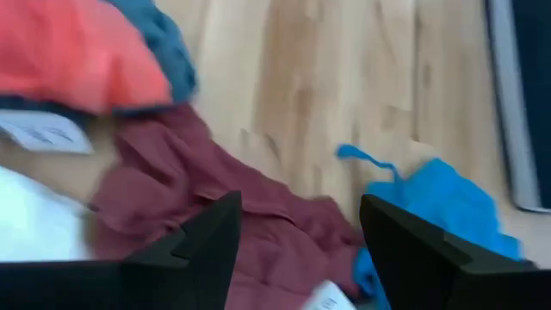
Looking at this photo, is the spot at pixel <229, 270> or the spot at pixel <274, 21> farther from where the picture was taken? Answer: It would be the spot at pixel <274, 21>.
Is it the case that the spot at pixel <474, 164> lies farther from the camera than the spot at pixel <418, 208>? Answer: yes
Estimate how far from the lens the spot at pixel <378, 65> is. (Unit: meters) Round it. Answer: It's 0.29 m away.
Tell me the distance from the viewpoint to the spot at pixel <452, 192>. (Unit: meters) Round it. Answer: Looks like 0.25 m.
